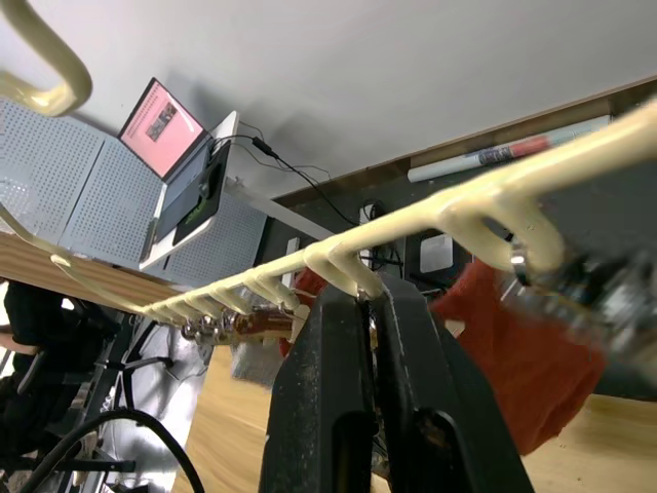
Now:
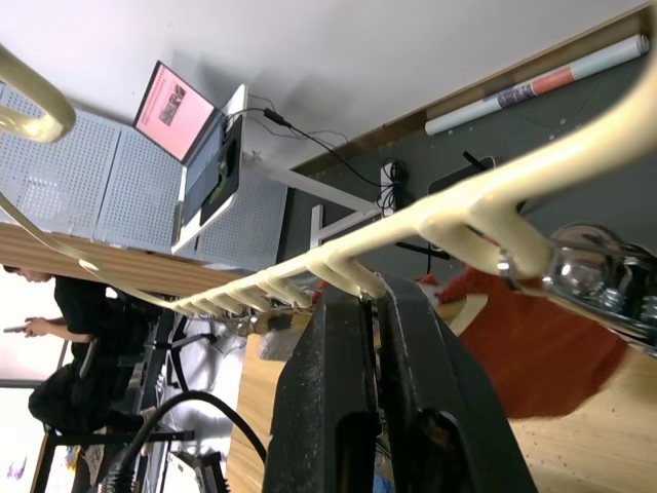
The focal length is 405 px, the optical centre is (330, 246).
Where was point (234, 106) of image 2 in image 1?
[223, 131]
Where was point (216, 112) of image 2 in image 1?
[204, 134]
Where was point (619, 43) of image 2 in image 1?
[592, 120]
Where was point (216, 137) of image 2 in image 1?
[201, 158]
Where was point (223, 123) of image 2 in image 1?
[210, 146]
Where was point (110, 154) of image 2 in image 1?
[89, 162]
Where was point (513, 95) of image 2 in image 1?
[493, 154]
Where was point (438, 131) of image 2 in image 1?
[420, 180]
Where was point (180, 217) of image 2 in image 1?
[153, 233]
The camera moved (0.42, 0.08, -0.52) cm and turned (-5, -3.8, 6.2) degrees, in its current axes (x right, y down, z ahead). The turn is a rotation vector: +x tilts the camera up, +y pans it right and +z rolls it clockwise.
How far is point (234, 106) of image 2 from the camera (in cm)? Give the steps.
In image 1: (223, 131)
Lens distortion: small
Without the rotation = (223, 131) rotated by (5, 3.8, -6.2) degrees = (235, 105)
Parallax in x = 235 − 234 = 1 px, too small to triangulate
Estimated depth ≈ 113.4 cm
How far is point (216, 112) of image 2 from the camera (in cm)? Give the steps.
In image 1: (204, 134)
Lens distortion: small
Without the rotation = (204, 134) rotated by (5, 3.8, -6.2) degrees = (217, 111)
Parallax in x = 217 − 216 = 1 px, too small to triangulate
Estimated depth ≈ 117.5 cm
